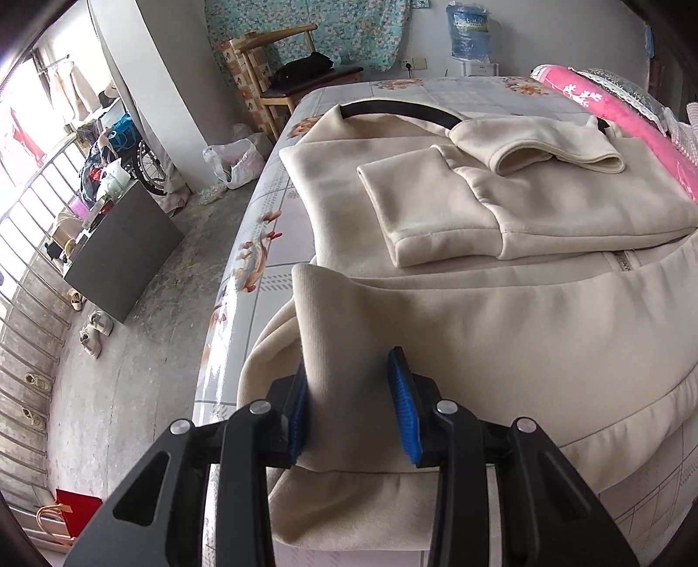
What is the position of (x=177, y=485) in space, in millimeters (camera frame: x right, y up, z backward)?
(-44, -49, -45)

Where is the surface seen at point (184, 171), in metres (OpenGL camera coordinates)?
(-0.970, 0.722, -1.249)

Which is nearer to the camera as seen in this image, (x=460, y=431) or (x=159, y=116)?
(x=460, y=431)

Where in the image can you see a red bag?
(76, 510)

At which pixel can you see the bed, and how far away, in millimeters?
(271, 244), 200 millimeters

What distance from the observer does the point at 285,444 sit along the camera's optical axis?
0.224ft

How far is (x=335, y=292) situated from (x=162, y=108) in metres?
1.583

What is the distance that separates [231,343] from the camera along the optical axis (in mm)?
159

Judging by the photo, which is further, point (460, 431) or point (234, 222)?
point (234, 222)

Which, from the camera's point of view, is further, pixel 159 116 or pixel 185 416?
pixel 159 116

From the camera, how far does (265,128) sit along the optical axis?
1.344 metres

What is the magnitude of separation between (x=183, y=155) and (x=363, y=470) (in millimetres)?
1665

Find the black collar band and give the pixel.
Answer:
(402, 111)

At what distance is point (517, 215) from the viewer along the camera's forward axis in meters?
0.138

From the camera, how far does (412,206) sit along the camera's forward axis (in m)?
0.169

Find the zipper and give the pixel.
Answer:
(624, 261)

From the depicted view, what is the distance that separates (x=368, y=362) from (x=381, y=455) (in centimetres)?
4.3

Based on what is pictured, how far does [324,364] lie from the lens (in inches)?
3.89

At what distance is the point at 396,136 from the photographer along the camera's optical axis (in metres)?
0.230

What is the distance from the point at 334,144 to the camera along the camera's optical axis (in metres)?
0.227

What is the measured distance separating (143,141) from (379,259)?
1.899 metres
